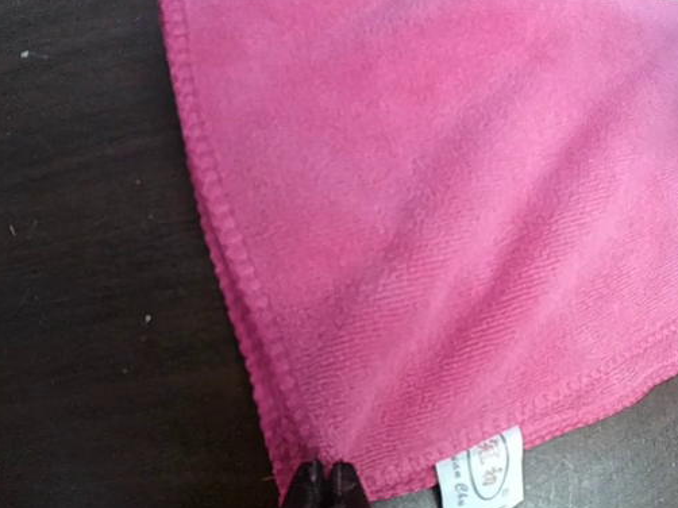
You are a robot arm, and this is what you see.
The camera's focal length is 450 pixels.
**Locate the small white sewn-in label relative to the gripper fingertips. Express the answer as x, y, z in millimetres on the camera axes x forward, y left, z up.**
8, -40, -7

